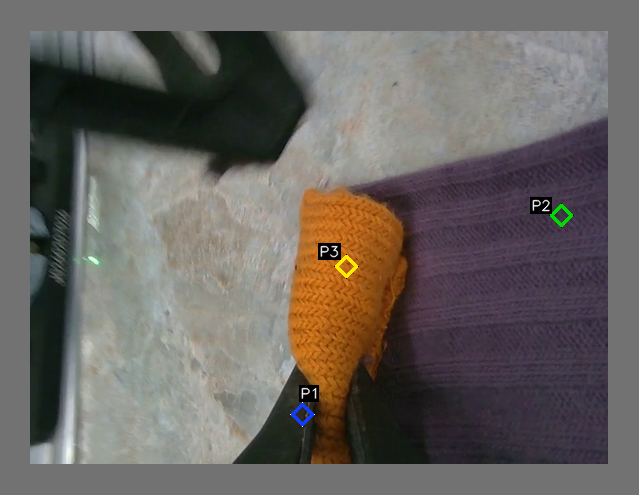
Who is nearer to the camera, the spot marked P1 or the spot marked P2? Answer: spot marked P1
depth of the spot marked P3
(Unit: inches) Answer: 3.3
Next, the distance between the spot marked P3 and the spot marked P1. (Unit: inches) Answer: 1.3
